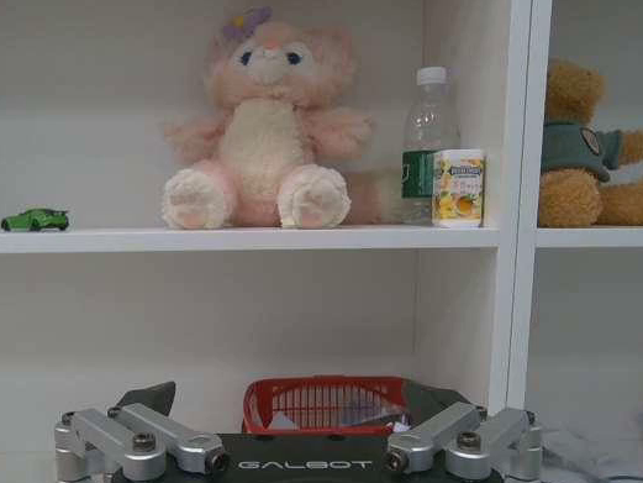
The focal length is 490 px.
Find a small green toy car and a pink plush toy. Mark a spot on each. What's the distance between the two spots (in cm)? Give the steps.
Small green toy car: at (33, 220), depth ≈ 51.6 cm
Pink plush toy: at (275, 78), depth ≈ 56.0 cm
Gap in the image plane ≈ 31.0 cm
Depth gap = 56.0 - 51.6 = 4.4 cm
Distance = √(gap in the image plane² + depth gap²) = √(31.0² + 4.4²) = 31.3 cm
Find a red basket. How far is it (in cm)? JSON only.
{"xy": [321, 403], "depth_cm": 72.9}
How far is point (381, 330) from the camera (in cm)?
72.9
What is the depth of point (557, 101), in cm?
58.7
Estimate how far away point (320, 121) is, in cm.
57.2
